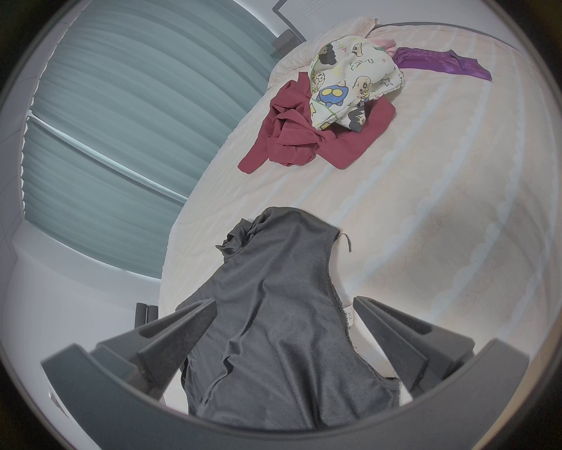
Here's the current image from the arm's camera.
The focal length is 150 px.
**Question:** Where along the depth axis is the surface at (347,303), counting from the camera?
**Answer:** 14.9 cm

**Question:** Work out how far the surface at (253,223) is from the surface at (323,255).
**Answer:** 16.1 cm

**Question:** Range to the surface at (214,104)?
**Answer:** 103.5 cm

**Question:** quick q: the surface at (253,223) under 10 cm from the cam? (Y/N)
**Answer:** N

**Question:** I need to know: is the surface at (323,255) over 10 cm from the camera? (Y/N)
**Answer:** Y

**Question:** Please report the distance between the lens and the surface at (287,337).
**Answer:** 17.1 cm

